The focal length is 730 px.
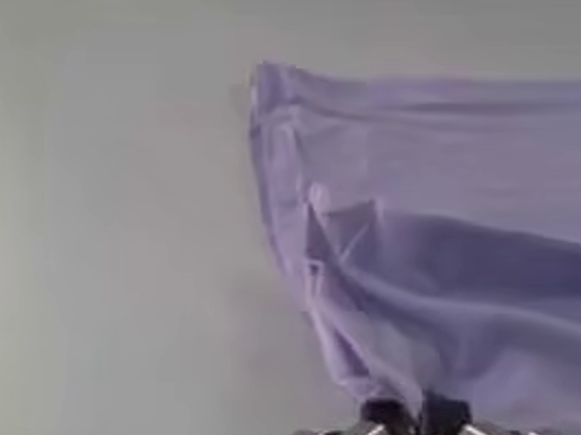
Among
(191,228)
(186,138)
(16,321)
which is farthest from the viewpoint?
(186,138)

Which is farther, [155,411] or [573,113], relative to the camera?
[573,113]

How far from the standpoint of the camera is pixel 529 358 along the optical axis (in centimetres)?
26.3

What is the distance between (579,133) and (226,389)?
0.878 ft

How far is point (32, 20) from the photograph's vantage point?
524 millimetres

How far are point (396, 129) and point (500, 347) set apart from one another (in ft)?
0.581

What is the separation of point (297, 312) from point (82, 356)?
0.267ft

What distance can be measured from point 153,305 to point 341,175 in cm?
12.3

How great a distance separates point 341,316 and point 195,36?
30.9cm

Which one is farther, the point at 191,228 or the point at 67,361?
the point at 191,228

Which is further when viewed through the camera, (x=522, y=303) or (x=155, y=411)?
(x=522, y=303)

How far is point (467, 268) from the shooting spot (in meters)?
0.299

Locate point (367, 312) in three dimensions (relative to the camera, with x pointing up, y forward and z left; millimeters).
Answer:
(-36, 271, -30)

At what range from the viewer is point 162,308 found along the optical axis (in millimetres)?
294

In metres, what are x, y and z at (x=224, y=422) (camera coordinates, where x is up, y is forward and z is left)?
(-0.069, 0.248, 0.022)

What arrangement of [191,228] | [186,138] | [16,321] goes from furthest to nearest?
1. [186,138]
2. [191,228]
3. [16,321]

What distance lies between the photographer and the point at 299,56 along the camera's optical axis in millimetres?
494

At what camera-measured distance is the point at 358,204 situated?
0.339 metres

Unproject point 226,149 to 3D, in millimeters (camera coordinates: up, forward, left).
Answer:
(36, 393, 33)

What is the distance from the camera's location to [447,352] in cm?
26.8

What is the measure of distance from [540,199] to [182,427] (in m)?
0.207

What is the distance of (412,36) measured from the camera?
0.531 meters

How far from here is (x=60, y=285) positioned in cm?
30.3
